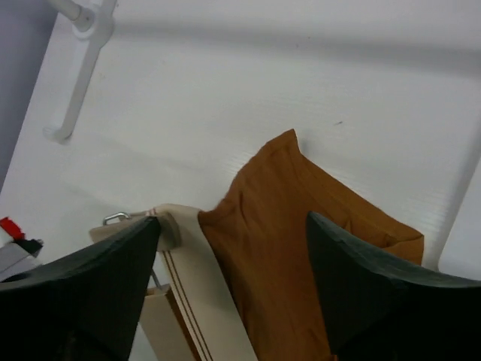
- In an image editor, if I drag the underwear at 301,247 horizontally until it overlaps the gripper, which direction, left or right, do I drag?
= left
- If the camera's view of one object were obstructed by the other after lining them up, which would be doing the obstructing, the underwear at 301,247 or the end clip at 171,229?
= the end clip
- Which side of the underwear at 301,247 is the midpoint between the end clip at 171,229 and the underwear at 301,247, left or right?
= left
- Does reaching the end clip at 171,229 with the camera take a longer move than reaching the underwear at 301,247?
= no
